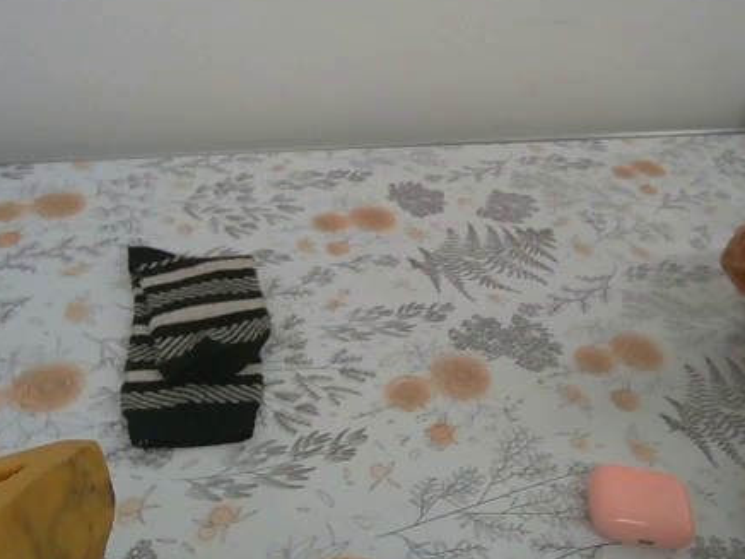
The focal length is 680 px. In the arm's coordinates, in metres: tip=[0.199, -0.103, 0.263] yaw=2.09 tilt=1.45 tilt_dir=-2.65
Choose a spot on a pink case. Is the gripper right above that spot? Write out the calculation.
Pink case: at (639, 506)
Spot straight below the gripper: below the image
Gap right in the image ≈ 0.155 m
Gap up in the image ≈ 0.173 m
Image right, in the arm's axes = (cos(yaw), sin(yaw)) = (cos(2.09), sin(2.09)) = (-0.496, 0.868)
Image up, in the arm's axes = (-sin(yaw), cos(yaw)) = (-0.868, -0.496)
Move = gap right * image right + gap up * image up = 0.155 * (-0.496, 0.868) + 0.173 * (-0.868, -0.496) = (-0.227, 0.049) m
Goal = tip + move = (0.199, -0.103) + (-0.227, 0.049) = (-0.028, -0.054) m
Distance to move = sqrt((-0.227)^2 + 0.049^2) = 0.232 m
Lined up (within 0.02 m)? 0.232 >= 0.02, so no
